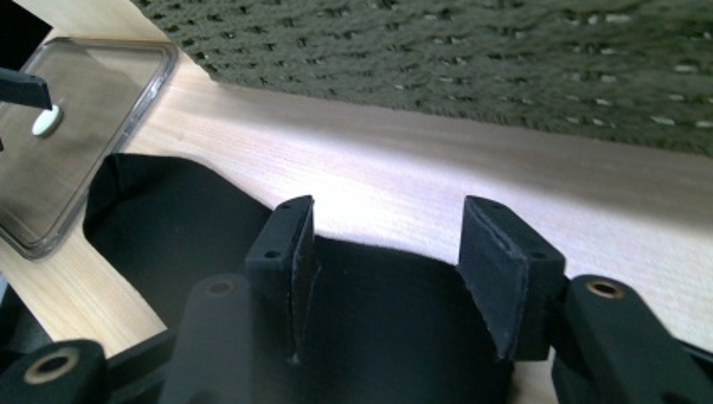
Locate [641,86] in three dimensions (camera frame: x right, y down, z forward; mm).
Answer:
(84, -34, 107)

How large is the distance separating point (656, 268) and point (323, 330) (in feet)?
0.382

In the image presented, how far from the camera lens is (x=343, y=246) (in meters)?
0.161

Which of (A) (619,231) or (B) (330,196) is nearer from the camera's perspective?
(A) (619,231)

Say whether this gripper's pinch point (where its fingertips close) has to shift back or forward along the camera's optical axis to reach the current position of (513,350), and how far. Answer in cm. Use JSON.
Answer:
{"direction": "back", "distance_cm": 3.8}

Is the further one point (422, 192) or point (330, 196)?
point (330, 196)

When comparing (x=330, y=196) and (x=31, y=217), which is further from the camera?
(x=31, y=217)

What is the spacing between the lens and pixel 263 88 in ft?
0.773

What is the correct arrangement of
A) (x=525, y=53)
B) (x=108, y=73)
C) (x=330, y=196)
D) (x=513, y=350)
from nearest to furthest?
(x=513, y=350)
(x=525, y=53)
(x=330, y=196)
(x=108, y=73)

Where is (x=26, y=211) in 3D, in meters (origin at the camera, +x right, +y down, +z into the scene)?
(-0.279, 0.009, 0.307)

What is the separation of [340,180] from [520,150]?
0.270ft

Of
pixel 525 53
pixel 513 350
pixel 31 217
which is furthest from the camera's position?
pixel 31 217

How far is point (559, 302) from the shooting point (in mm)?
70

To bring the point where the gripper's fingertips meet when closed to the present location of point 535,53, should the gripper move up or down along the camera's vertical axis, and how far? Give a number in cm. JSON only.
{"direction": "up", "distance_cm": 5.3}

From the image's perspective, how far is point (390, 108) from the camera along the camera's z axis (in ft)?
0.606

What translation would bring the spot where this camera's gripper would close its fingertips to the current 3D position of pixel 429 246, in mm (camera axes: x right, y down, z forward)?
(21, 12, 37)

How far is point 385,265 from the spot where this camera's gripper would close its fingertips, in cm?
3.9

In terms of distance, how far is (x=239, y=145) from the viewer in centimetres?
22.5

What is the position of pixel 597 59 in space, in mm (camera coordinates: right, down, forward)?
(71, -41, 106)

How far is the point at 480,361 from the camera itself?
0.395ft

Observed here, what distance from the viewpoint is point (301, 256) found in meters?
0.080

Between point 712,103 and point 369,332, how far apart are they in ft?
0.415

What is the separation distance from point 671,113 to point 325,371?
0.144 meters

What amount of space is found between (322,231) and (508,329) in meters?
0.111

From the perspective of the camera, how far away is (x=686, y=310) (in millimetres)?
108

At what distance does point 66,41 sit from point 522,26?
0.534 m

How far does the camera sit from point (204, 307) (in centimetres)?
6.3
